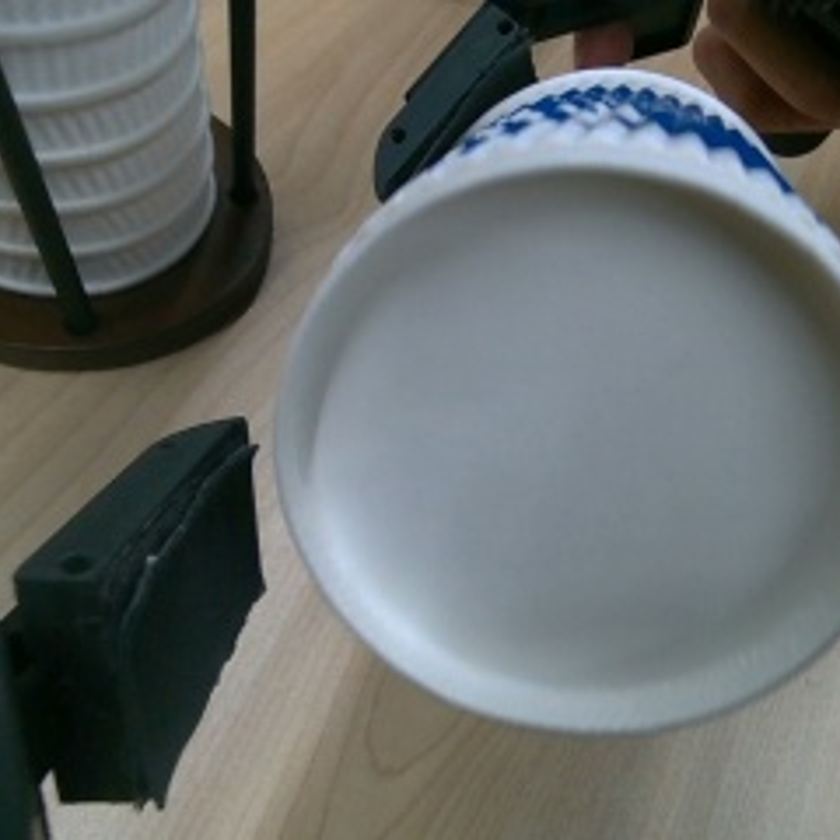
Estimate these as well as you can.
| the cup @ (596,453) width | 2 inches |
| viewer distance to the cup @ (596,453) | 3 inches |
